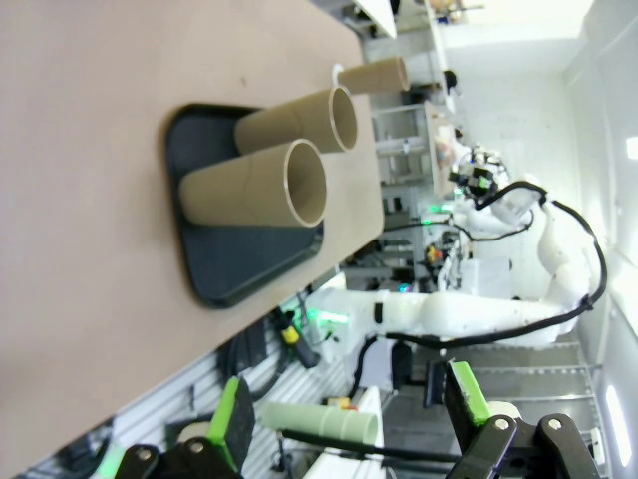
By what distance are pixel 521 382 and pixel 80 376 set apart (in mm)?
4449

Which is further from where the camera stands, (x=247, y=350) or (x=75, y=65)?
(x=247, y=350)

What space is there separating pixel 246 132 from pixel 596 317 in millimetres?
4574

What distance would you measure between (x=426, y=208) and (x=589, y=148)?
2921mm

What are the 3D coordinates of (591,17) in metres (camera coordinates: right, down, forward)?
(2.823, -2.364, 2.410)

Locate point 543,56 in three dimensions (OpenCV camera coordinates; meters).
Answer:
(2.659, -2.242, 3.303)

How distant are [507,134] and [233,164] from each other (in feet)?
16.100

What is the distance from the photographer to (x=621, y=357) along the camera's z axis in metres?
2.557

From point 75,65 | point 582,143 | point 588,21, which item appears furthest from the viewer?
point 582,143

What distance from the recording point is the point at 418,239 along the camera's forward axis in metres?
2.197

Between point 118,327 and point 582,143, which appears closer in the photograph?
point 118,327

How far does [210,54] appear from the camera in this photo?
0.441 meters

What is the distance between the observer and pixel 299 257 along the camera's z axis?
63.4cm

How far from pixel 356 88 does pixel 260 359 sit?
2.125ft

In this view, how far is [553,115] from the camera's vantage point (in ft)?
12.848

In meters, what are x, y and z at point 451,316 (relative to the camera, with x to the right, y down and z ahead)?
(0.301, 0.162, 0.785)

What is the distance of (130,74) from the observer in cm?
33.2

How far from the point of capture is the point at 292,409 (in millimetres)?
729

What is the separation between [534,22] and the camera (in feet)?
9.261

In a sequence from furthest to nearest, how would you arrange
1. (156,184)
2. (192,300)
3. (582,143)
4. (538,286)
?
(538,286) → (582,143) → (192,300) → (156,184)

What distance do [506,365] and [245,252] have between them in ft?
14.573

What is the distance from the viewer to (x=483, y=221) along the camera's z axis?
2.001 m
